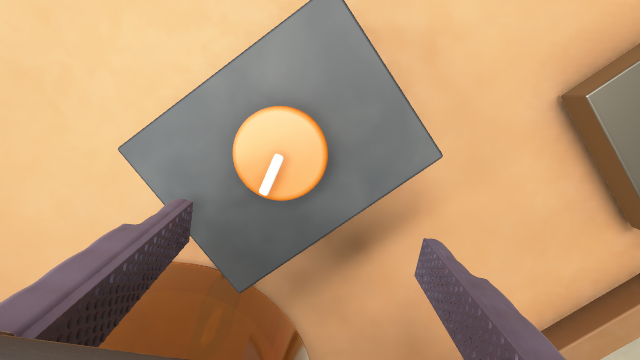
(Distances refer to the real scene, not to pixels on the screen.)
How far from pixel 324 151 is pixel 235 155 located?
0.052 metres

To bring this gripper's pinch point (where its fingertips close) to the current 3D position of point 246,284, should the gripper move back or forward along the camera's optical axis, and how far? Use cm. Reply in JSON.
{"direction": "forward", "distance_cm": 3.5}

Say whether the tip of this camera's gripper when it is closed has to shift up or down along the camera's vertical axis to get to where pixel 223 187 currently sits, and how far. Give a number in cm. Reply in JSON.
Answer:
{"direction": "up", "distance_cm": 2.9}

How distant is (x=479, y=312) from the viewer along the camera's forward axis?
137mm

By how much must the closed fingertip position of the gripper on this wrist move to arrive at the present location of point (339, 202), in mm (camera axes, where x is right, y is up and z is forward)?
(19, 19, 24)

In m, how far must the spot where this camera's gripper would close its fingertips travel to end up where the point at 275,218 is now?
0.034

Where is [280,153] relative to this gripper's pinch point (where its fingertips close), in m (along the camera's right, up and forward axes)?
(-0.016, 0.049, 0.005)

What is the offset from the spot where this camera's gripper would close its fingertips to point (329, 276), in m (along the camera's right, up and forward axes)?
(0.016, -0.056, 0.133)

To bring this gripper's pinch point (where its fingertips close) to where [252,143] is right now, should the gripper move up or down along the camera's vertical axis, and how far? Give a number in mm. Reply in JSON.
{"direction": "up", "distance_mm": 54}

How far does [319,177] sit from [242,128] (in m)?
0.052

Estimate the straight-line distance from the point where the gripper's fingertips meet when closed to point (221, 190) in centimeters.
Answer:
6.4

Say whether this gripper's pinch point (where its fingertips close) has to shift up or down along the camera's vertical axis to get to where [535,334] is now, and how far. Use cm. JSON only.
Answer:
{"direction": "down", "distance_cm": 1.9}

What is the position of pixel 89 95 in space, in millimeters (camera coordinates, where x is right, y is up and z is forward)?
(-189, 69, 300)

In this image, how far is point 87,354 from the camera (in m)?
0.068

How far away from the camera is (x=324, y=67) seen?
0.211 meters

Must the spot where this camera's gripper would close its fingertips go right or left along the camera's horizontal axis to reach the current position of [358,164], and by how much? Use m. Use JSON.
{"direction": "right", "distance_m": 0.031}

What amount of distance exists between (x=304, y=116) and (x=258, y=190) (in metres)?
0.051

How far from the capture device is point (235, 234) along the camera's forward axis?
0.764ft

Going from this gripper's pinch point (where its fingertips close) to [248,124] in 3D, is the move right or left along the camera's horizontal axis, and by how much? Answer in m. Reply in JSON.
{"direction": "left", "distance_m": 0.033}

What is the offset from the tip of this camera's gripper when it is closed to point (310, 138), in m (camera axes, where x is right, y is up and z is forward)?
(0.002, 0.057, 0.004)
